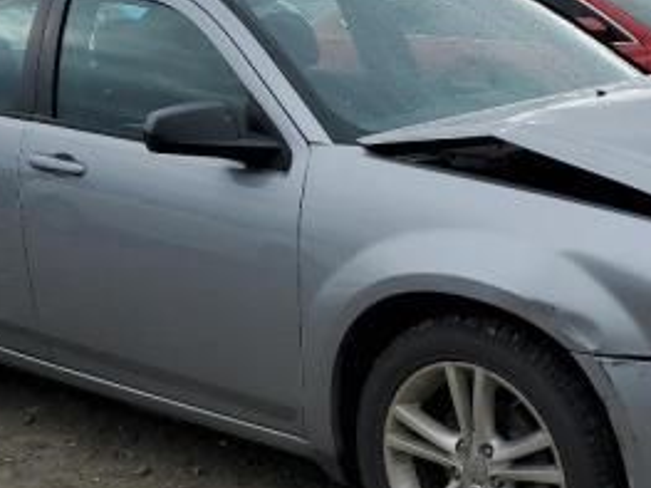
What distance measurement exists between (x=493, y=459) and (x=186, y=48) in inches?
62.1

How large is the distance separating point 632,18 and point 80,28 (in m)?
5.28

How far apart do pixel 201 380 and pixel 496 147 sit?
3.82ft

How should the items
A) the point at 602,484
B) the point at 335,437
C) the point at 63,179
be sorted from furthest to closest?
the point at 63,179
the point at 335,437
the point at 602,484

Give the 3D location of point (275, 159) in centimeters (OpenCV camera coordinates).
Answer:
(-13, -22, 362)

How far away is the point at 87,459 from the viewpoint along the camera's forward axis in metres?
4.62

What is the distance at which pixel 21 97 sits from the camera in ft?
14.8

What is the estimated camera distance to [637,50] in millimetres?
8420

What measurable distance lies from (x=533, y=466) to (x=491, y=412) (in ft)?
0.54

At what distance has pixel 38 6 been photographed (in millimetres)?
4570

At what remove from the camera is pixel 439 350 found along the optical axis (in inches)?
126

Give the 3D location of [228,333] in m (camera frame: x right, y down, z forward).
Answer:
(-0.26, 0.25, 3.74)

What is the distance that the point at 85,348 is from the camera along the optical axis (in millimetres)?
4266

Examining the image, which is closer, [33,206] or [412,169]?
[412,169]

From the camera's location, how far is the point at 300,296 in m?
3.52

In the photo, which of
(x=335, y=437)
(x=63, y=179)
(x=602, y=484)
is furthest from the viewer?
(x=63, y=179)

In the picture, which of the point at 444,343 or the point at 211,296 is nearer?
the point at 444,343

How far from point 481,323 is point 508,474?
0.37 metres

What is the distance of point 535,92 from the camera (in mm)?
3990

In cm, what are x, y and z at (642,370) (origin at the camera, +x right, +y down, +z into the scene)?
(68, 27, 284)

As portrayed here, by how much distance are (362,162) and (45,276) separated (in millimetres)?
1330

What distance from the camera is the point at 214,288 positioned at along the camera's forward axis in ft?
12.3
